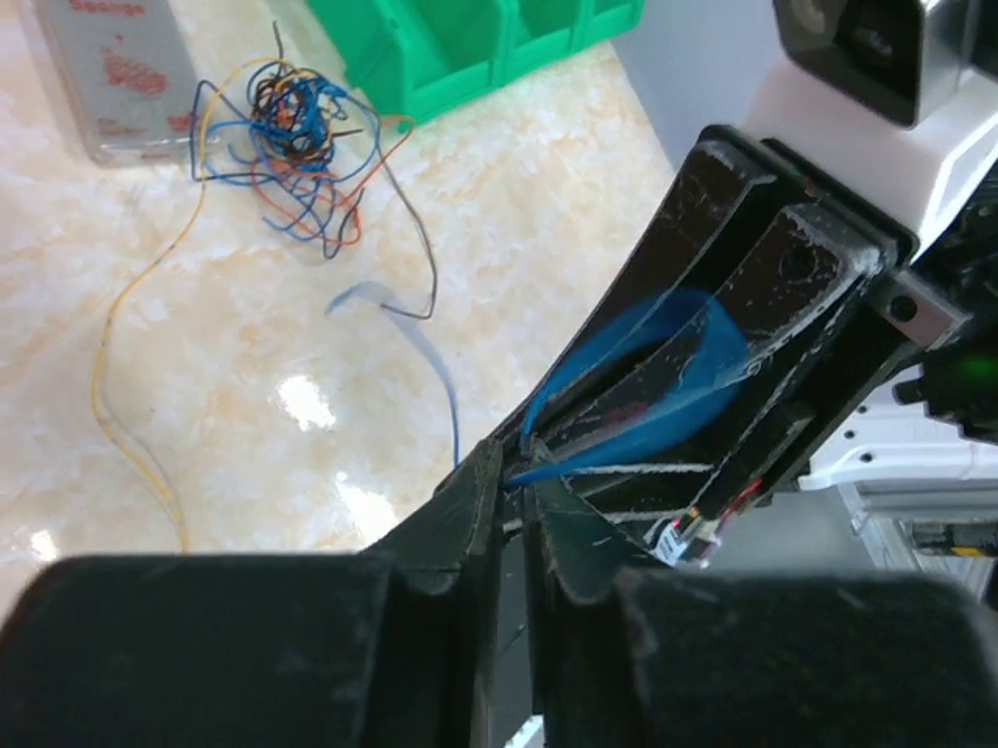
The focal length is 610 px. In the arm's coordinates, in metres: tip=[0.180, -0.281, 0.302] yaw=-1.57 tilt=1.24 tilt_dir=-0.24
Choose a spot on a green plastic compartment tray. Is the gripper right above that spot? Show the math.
Green plastic compartment tray: at (403, 61)
Where the gripper would land: (250, 515)
Offset right in the picture ≈ 0.048 m
Offset up in the picture ≈ 0.310 m
Picture right, in the arm's axes = (cos(yaw), sin(yaw)) = (cos(-1.57), sin(-1.57)) = (0.001, -1.000)
Picture up, in the arm's axes = (-sin(yaw), cos(yaw)) = (1.000, 0.001)
Move = offset right · picture right + offset up · picture up = 0.048 · (0.001, -1.000) + 0.310 · (1.000, 0.001) = (0.310, -0.048) m
Target = tip + move = (0.180, -0.281) + (0.310, -0.048) = (0.490, -0.329) m
Distance to move = √(0.310² + (-0.048)²) = 0.314 m
Lined up (within 0.02 m)? 0.314 ≥ 0.02, so no
